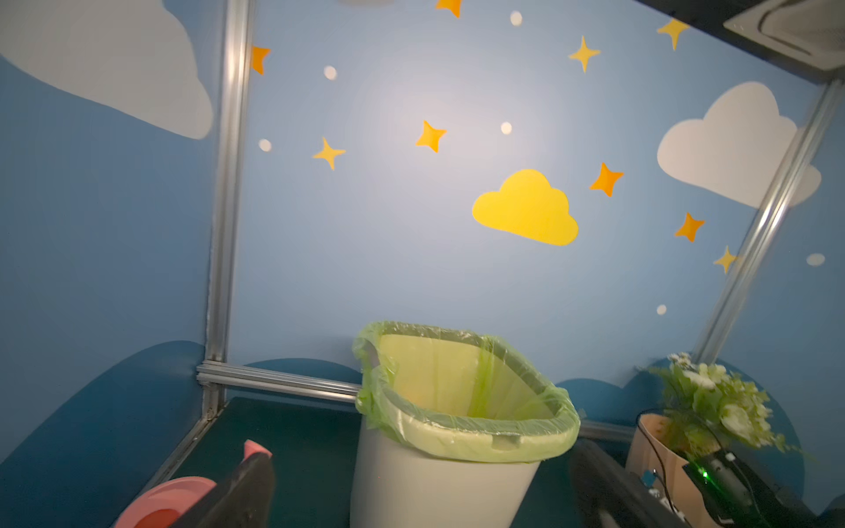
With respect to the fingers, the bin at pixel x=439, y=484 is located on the right.
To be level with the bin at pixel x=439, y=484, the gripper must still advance 13.7cm.
